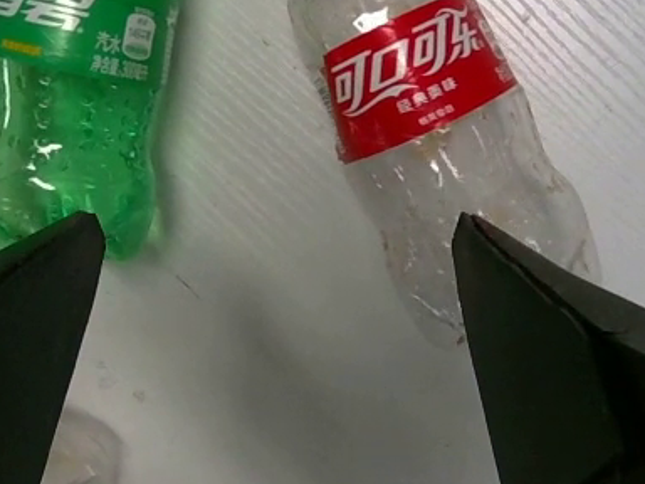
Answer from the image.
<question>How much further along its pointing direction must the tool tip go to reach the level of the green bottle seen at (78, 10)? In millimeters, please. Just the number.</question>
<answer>74</answer>
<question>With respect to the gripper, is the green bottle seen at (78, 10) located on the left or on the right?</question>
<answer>left</answer>
